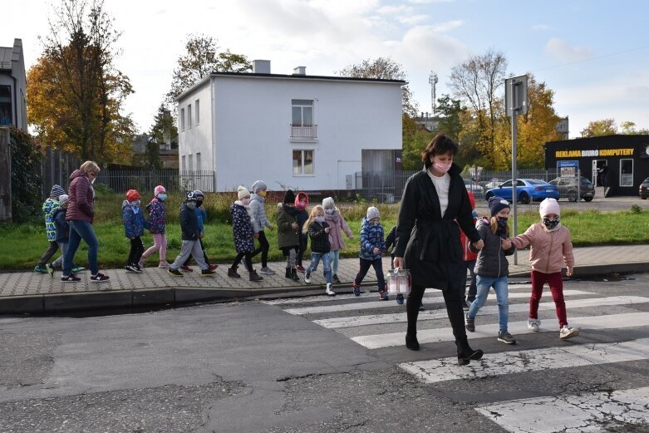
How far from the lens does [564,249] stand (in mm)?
6887

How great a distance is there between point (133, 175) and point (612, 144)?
33.8m

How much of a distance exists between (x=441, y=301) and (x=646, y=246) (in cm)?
831

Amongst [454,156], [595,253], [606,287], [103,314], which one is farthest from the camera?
[595,253]

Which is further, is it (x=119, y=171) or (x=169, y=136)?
(x=169, y=136)

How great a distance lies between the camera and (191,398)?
4.89 metres

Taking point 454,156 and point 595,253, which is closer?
point 454,156

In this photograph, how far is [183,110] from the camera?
48219mm

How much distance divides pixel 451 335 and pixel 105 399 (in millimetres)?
3568

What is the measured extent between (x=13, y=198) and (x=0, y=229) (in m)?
1.89

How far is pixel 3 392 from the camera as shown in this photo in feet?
16.6

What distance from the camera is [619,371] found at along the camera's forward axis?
551cm

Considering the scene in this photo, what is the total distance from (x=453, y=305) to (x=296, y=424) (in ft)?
6.69

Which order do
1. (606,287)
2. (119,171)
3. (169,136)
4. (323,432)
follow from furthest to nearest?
(169,136)
(119,171)
(606,287)
(323,432)

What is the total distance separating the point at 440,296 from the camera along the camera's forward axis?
9602 mm

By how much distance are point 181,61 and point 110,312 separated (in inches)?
2027

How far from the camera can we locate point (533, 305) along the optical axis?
23.1 ft

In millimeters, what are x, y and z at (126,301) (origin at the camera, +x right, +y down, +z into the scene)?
(-2842, 1218, 9492)

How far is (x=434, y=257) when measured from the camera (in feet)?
18.8

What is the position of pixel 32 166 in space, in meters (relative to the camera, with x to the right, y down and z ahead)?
(-7.93, -1.36, 17.97)

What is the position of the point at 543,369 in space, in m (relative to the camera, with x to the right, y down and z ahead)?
(1.85, 1.29, 5.58)

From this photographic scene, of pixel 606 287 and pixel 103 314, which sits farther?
pixel 606 287

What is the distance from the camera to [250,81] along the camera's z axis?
40.3 metres
